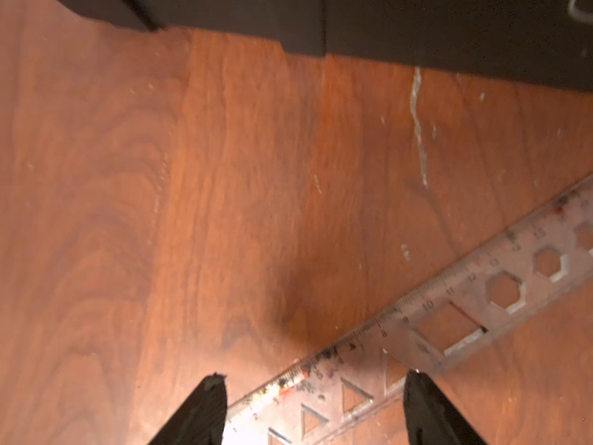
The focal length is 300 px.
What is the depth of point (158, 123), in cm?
12.5
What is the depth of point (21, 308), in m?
0.13
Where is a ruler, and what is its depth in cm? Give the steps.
Position in the image: (589, 228)
Endpoints: (422, 284), (469, 356)
Apparent span = sqrt((469 - 422)^2 + (356 - 284)^2) = 86 px
Real span: about 3.2 cm
Distance = focal length * real span / apparent span = 300 * 3.2 / 86 = 11.2 cm
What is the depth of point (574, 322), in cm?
11.7
